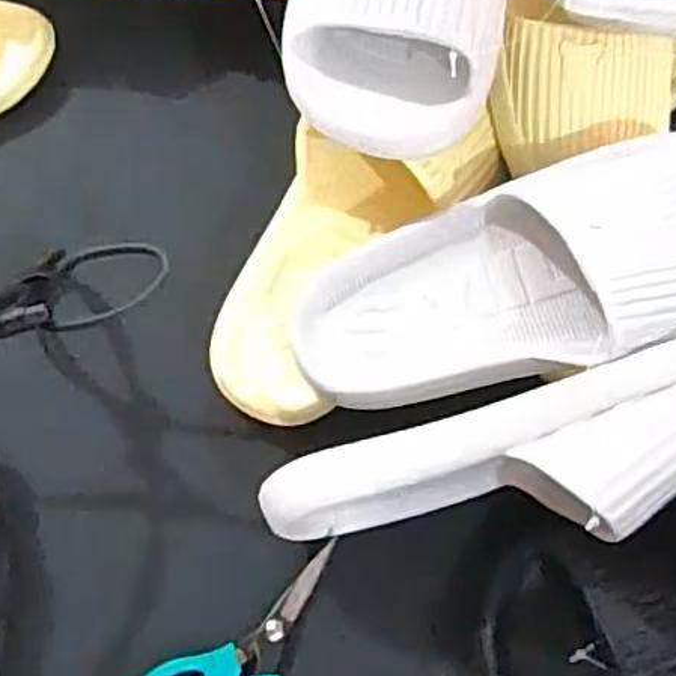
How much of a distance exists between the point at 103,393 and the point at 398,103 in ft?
0.718

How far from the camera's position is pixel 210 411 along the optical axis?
0.468 metres

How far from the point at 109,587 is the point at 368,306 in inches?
7.73

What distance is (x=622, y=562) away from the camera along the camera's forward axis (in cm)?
39.4

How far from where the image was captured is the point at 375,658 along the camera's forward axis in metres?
0.422

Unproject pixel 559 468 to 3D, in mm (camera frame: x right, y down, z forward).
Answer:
(92, 54, 348)

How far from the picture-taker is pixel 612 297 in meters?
0.357

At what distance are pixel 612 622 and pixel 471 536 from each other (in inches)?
3.11

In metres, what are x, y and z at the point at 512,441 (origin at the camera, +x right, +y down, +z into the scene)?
(0.075, 0.045, 0.361)

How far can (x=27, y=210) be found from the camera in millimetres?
546

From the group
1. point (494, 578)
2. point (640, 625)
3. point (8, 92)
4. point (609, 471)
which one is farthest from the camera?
point (8, 92)

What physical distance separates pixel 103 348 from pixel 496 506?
22.6cm

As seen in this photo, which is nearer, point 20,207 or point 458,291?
point 458,291

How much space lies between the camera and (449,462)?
0.371 m

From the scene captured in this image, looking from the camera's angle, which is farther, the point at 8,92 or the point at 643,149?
the point at 8,92

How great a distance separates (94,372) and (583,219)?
0.267 metres

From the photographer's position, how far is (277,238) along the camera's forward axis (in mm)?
475

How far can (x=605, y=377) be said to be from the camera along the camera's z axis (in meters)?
0.356

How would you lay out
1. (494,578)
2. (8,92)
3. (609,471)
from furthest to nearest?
(8,92)
(494,578)
(609,471)

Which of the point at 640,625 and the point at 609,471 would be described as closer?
the point at 609,471

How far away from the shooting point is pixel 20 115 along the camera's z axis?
22.05 inches

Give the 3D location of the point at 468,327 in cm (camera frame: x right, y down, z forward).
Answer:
(6.5, -0.5, 41.9)

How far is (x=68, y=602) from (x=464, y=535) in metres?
0.204
